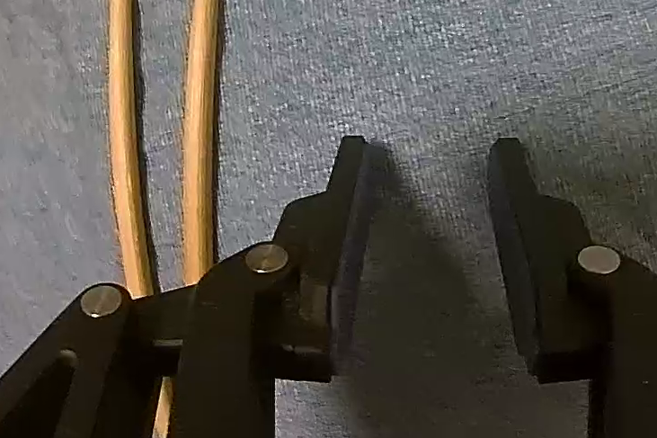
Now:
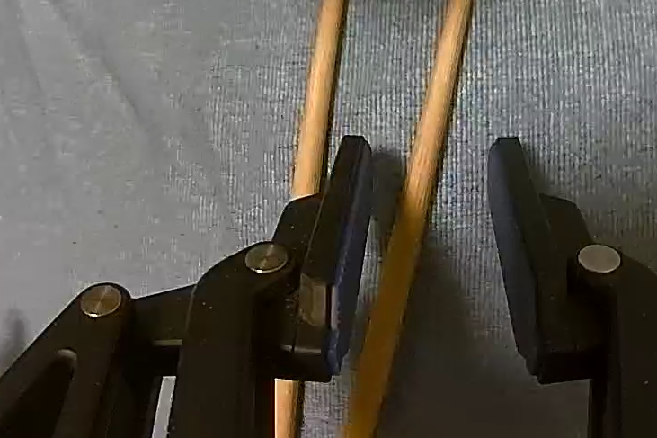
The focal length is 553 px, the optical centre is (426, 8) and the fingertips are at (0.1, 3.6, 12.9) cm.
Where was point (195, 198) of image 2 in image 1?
[46, 60]
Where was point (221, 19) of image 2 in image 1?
out of view
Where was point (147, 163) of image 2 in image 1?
[8, 43]
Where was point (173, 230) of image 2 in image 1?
[32, 95]
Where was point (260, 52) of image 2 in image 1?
out of view
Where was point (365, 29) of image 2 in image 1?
out of view
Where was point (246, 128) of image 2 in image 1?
out of view
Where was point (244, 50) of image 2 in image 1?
out of view
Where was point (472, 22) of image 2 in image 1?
out of view
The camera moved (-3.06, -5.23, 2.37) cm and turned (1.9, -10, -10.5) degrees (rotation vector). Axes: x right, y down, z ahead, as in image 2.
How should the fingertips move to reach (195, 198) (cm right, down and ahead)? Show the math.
Same point in image 1: (46, 60)
Lens distortion: too large to triangulate
Depth by eye: about 14.0 cm
Right of the camera: about -6.5 cm
Down from the camera: about 5.4 cm
From the fingertips = (right, down, depth) - fingertips = (-6.5, 5.4, 14.0) - (0.1, 3.6, 12.9) = (-6.6, 1.8, 1.1) cm
Between the fingers? no
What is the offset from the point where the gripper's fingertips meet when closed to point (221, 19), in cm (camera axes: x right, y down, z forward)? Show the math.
Same point in image 1: out of view, so can't triangulate
Depth by eye: about 15.2 cm
Right of the camera: about -5.9 cm
Down from the camera: about 0.3 cm
From the fingertips = (right, down, depth) - fingertips = (-5.9, 0.3, 15.2) - (0.1, 3.6, 12.9) = (-6.0, -3.3, 2.3) cm
Between the fingers? no
